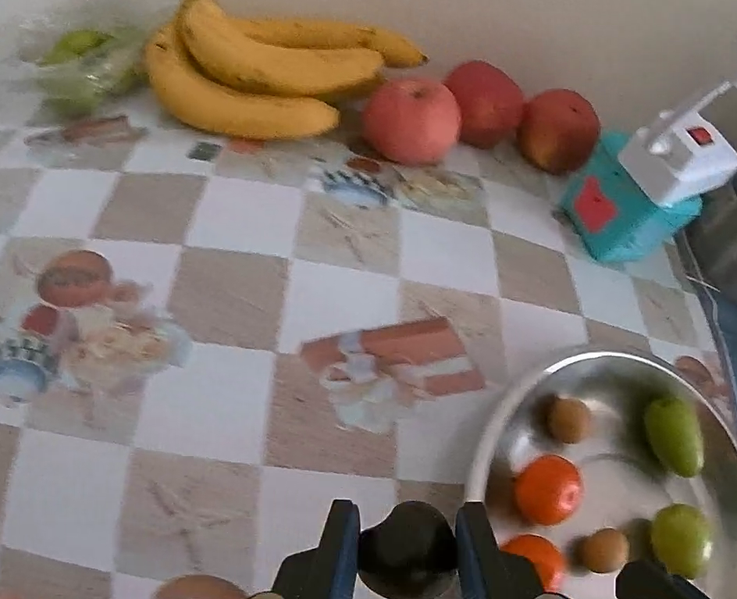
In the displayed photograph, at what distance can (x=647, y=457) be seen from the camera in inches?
10.45

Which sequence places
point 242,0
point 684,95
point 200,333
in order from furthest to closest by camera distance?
1. point 684,95
2. point 242,0
3. point 200,333

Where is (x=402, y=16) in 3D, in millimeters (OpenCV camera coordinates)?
(26, -269, 396)

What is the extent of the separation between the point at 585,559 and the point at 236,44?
403 mm

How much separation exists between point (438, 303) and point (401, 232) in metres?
0.058

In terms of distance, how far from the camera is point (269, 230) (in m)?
0.296

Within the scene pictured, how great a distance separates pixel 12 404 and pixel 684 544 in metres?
0.383

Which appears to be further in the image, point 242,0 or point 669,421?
point 242,0

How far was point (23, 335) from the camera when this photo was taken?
0.225 meters

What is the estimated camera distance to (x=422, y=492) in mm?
225

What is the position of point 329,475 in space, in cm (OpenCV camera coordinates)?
(-2.0, 8.5, 22.0)

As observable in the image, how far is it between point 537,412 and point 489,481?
0.178 feet

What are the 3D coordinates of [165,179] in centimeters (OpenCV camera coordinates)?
(-13.9, -8.7, 30.5)

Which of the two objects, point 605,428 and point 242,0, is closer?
point 605,428

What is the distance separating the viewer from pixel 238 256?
0.920ft

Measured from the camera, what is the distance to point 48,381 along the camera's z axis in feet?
0.704

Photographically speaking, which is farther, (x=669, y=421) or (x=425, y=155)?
(x=425, y=155)

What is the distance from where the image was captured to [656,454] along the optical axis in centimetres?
25.7

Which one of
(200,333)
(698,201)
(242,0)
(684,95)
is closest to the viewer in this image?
(200,333)

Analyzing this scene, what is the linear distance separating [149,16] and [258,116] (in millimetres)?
213

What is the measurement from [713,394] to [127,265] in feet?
1.434

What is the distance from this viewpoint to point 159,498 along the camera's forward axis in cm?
19.6

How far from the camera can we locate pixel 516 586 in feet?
0.254
